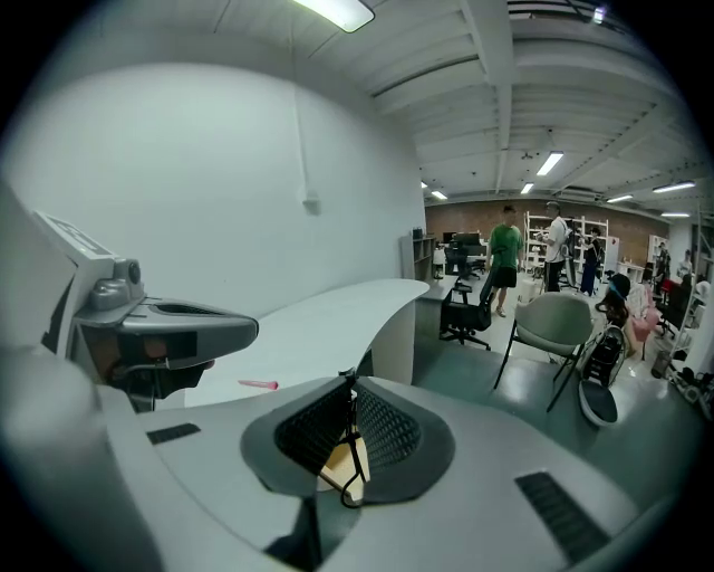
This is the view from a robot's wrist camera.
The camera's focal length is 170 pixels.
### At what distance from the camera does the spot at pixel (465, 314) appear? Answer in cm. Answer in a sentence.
Looking through the camera, the spot at pixel (465, 314) is about 151.4 centimeters away.

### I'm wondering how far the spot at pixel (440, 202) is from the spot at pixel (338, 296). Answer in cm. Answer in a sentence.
The spot at pixel (440, 202) lies at a distance from the spot at pixel (338, 296) of about 526.3 centimeters.

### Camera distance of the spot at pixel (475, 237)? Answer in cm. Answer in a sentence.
The distance between the lens and the spot at pixel (475, 237) is 321.0 centimeters.

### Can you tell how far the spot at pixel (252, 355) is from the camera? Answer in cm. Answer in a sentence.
The camera is separated from the spot at pixel (252, 355) by 47.0 centimeters.

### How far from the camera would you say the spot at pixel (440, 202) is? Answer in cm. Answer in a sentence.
The depth of the spot at pixel (440, 202) is 446.4 centimeters.

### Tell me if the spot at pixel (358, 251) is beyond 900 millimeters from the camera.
Yes.

